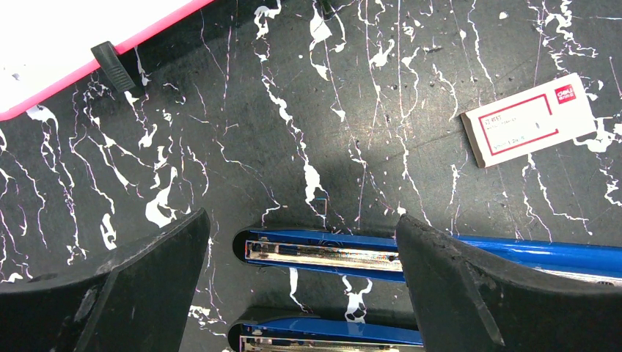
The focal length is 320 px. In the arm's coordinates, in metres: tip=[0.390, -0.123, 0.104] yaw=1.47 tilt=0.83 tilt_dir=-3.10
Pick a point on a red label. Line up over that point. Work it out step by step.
Red label: at (564, 93)
Going straight down, the gripper lands at: (319, 196)
Error right in the picture ≈ 0.154 m
Error up in the picture ≈ 0.069 m
Picture right, in the arm's axes = (cos(yaw), sin(yaw)) = (cos(1.47), sin(1.47)) = (0.101, 0.995)
Picture up, in the arm's axes = (-sin(yaw), cos(yaw)) = (-0.995, 0.101)
Move = error right × picture right + error up × picture up = 0.154 × (0.101, 0.995) + 0.069 × (-0.995, 0.101) = (-0.053, 0.160) m
Goal = tip + move = (0.390, -0.123) + (-0.053, 0.160) = (0.337, 0.037) m
Distance to move = √((-0.053)² + 0.160²) = 0.169 m
Lined up already (within 0.02 m)? 0.169 ≥ 0.02, so no
